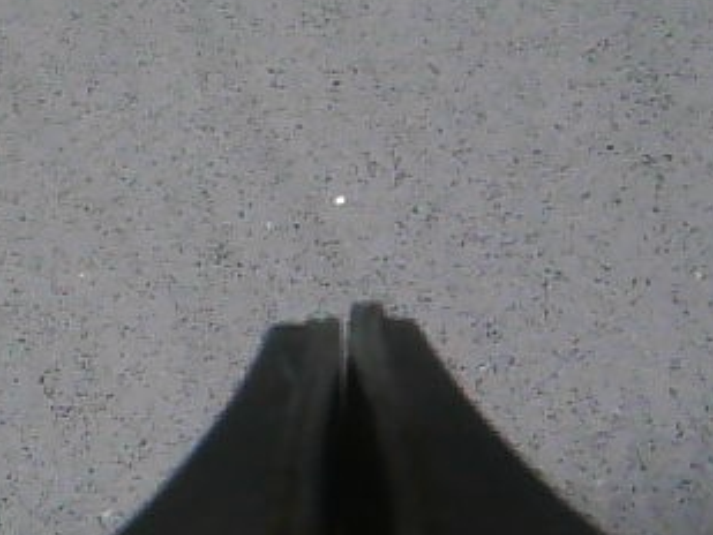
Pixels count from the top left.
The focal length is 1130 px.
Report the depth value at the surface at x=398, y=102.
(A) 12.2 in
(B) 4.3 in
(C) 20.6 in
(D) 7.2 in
C
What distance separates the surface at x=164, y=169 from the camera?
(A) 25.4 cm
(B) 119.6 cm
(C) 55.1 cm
C
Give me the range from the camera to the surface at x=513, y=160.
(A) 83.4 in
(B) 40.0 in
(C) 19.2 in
C
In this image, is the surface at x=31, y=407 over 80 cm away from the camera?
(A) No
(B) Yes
A
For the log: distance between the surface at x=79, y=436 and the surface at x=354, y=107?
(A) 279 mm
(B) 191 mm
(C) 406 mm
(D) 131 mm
B
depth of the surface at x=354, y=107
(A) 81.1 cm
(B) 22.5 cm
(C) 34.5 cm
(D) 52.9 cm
D
